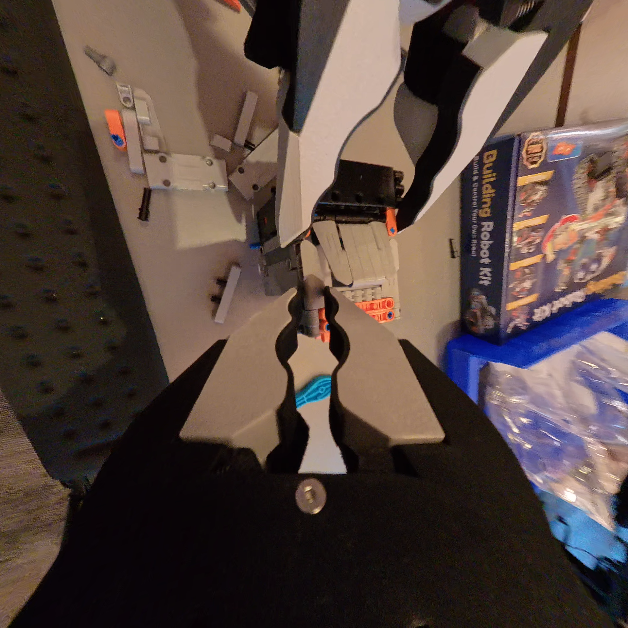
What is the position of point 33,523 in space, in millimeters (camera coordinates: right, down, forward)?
(-949, 711, 893)

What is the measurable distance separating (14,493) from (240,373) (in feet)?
4.40

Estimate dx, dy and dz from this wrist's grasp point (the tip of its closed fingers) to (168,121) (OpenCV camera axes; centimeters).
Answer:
(-10.8, -12.8, 4.3)

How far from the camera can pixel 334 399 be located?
0.07 m

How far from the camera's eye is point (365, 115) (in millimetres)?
95

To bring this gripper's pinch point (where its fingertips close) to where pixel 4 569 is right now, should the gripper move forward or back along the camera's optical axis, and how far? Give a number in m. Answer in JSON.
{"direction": "forward", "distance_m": 0.737}

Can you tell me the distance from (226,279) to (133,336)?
0.281 feet

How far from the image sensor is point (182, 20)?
0.601 feet

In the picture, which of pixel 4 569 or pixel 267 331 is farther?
pixel 4 569

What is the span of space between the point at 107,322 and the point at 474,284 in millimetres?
378

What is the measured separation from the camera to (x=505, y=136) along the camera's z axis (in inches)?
9.87

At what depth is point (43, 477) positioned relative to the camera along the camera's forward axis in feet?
2.85

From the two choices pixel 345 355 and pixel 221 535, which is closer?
pixel 221 535

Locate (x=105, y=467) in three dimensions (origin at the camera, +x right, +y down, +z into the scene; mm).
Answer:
(-45, 33, 57)

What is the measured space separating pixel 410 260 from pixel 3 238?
0.34 m

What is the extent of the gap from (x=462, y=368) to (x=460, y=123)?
11.52 inches

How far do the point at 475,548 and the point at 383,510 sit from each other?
15 mm

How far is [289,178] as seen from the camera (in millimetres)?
108

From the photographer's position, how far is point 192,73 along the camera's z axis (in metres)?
0.19

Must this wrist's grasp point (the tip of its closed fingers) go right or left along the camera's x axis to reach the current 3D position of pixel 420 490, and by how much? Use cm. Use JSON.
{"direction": "right", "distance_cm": 2.0}

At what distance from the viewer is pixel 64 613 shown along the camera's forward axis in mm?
37

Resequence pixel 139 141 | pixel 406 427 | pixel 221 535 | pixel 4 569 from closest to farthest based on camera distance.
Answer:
pixel 221 535, pixel 406 427, pixel 139 141, pixel 4 569

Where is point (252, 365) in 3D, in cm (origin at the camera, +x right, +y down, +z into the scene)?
(-1.9, 1.6, 8.3)

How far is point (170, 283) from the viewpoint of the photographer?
0.22m

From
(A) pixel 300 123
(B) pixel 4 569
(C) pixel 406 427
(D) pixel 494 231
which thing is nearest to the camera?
(C) pixel 406 427

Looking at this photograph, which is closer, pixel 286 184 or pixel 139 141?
pixel 286 184

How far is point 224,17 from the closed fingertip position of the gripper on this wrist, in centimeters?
21.4
